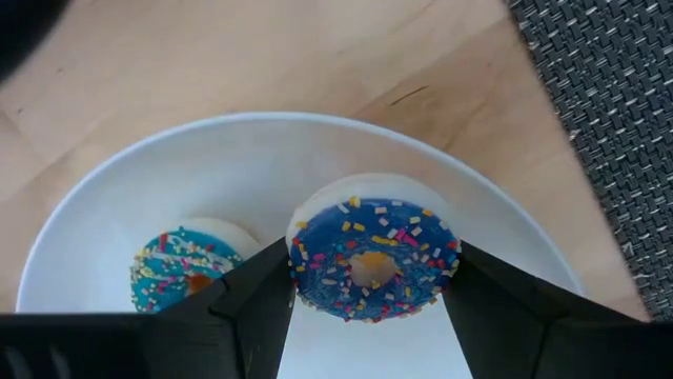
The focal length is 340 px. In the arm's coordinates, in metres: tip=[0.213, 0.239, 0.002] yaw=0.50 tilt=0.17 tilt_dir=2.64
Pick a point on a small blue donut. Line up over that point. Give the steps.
Small blue donut: pixel (384, 225)
Spot straight below the gripper: (370, 252)
Error right in the picture ~ 0.003 m
Error up in the picture ~ 0.016 m
Picture right, in the arm's axes = (cos(yaw), sin(yaw)) = (cos(0.50), sin(0.50)) = (0.878, 0.479)
Picture up, in the arm's axes = (-sin(yaw), cos(yaw)) = (-0.479, 0.878)
Move = error right * picture right + error up * picture up = 0.003 * (0.878, 0.479) + 0.016 * (-0.479, 0.878) = (-0.005, 0.015) m
Target = tip + move = (0.213, 0.239) + (-0.005, 0.015) = (0.208, 0.254) m
Length of the move = sqrt((-0.005)**2 + 0.015**2) = 0.016 m
Lined up already (within 0.02 m)? 0.016 < 0.02, so yes
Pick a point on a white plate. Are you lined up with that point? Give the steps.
White plate: pixel (232, 167)
Spot straight below the gripper: (370, 252)
Error right in the picture ~ -0.038 m
Error up in the picture ~ 0.029 m
Picture right, in the arm's axes = (cos(yaw), sin(yaw)) = (cos(0.50), sin(0.50)) = (0.878, 0.479)
Picture up, in the arm's axes = (-sin(yaw), cos(yaw)) = (-0.479, 0.878)
Move = error right * picture right + error up * picture up = -0.038 * (0.878, 0.479) + 0.029 * (-0.479, 0.878) = (-0.047, 0.007) m
Target = tip + move = (0.213, 0.239) + (-0.047, 0.007) = (0.166, 0.246) m
Length of the move = sqrt((-0.047)**2 + 0.007**2) = 0.048 m
Lined up (within 0.02 m)? 0.048 >= 0.02, so no
